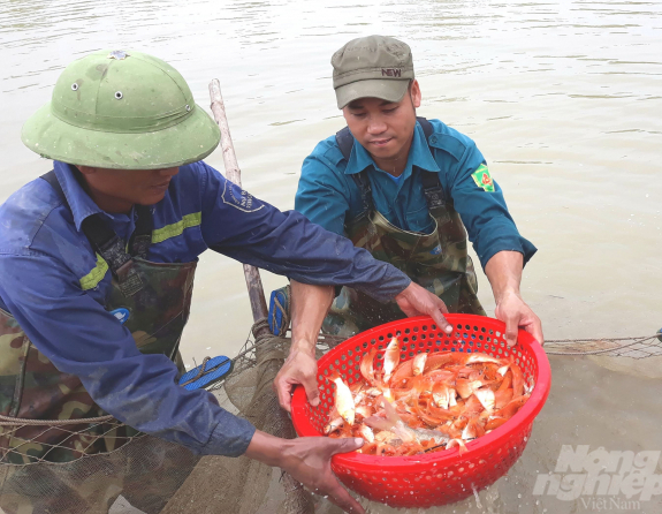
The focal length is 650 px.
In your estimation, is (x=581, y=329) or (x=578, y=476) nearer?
(x=578, y=476)

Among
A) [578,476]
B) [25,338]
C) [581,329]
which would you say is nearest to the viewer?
[25,338]

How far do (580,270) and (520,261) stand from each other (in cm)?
254

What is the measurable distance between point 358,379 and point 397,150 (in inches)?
43.7

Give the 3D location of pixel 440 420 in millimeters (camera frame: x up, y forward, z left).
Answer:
(-685, 2767, -460)

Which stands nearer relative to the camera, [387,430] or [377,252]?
[387,430]

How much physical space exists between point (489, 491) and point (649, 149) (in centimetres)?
521

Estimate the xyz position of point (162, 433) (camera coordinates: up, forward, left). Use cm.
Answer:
(-59, 217, 56)

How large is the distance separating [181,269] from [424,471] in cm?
122

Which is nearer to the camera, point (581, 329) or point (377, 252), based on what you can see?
point (377, 252)

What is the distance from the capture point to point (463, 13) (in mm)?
12786

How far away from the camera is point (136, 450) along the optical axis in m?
2.62

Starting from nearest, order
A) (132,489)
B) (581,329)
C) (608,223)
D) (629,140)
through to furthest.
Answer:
(132,489) → (581,329) → (608,223) → (629,140)

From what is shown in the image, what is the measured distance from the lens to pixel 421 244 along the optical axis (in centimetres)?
338

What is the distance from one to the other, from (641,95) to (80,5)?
11646mm

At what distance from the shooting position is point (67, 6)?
14041 mm

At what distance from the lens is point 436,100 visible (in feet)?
28.2

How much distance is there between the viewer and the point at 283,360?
3.19 metres

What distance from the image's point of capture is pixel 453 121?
26.4 feet

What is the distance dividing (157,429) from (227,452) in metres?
0.25

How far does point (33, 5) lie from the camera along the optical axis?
46.6ft

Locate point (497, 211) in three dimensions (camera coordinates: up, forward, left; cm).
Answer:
(23, 323, -83)

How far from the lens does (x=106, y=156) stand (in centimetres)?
195
